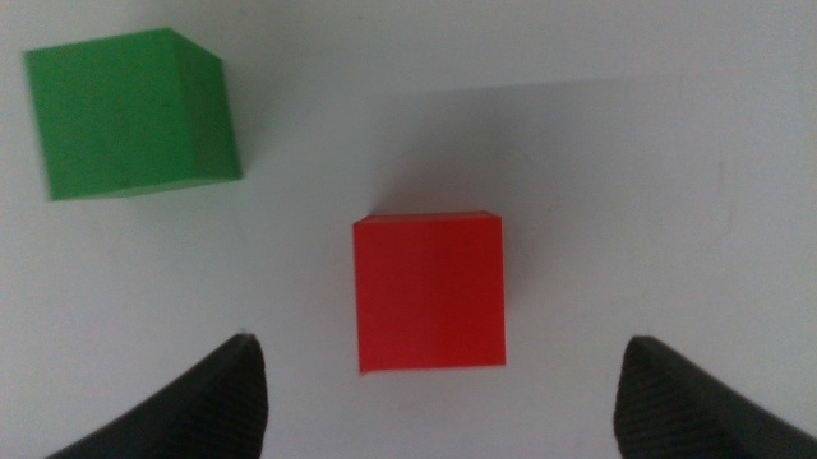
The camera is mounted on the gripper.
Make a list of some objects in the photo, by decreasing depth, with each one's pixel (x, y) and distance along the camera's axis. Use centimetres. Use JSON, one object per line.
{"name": "green cube", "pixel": [143, 112], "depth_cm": 19.1}
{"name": "red cube", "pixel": [430, 295], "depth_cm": 18.6}

